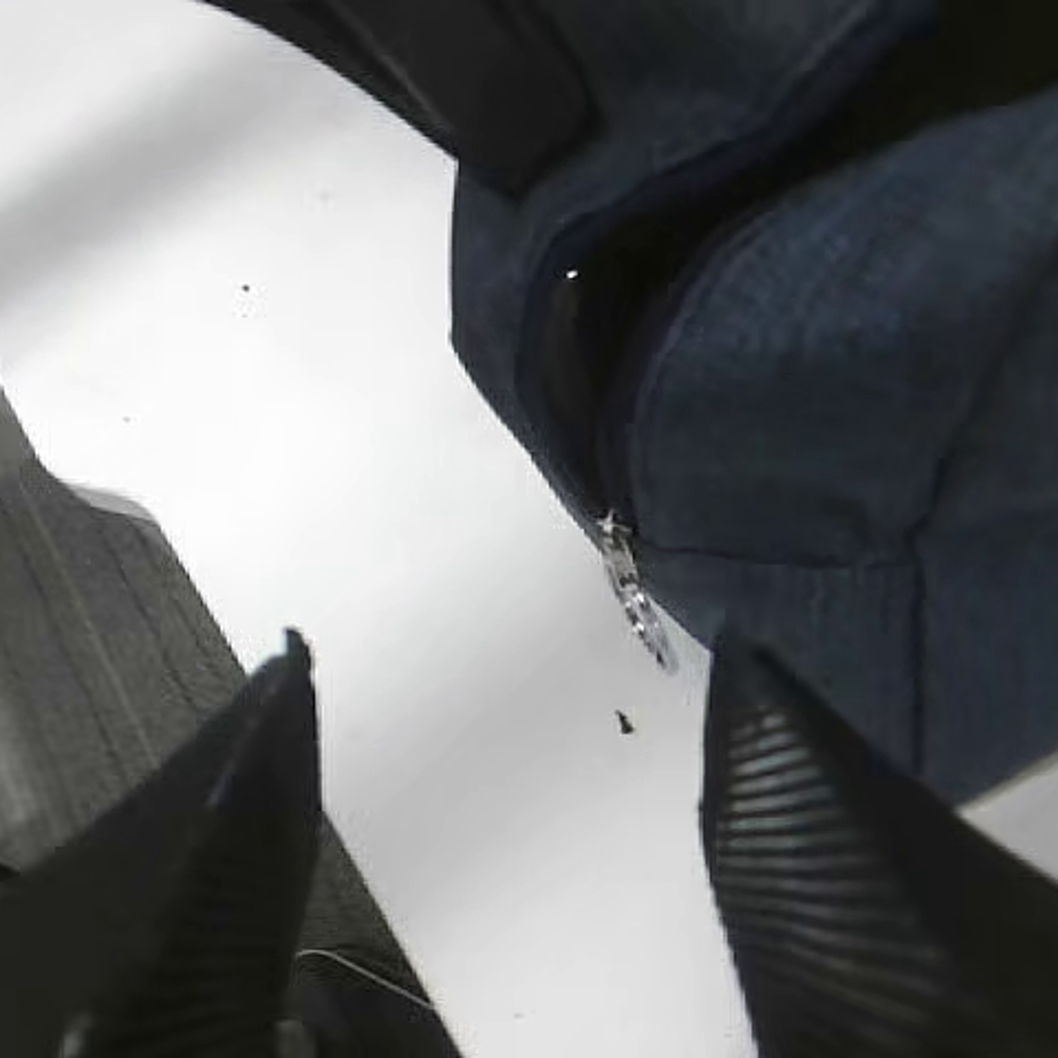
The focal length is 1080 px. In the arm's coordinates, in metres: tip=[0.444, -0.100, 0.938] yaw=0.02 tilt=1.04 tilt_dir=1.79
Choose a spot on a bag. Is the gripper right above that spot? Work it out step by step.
Bag: at (838, 314)
Where the gripper would land: (720, 970)
Error right in the image ~ 0.045 m
Error up in the image ~ 0.060 m
Image right, in the arm's axes = (cos(yaw), sin(yaw)) = (cos(0.02), sin(0.02)) = (1.000, 0.020)
Image up, in the arm's axes = (-sin(yaw), cos(yaw)) = (-0.020, 1.000)
Move = error right * image right + error up * image up = 0.045 * (1.000, 0.020) + 0.060 * (-0.020, 1.000) = (0.044, 0.061) m
New position = tip + move = (0.444, -0.100) + (0.044, 0.061) = (0.488, -0.039) m
Distance to move = sqrt(0.044**2 + 0.061**2) = 0.075 m
Lined up (within 0.02 m)? 0.075 >= 0.02, so no
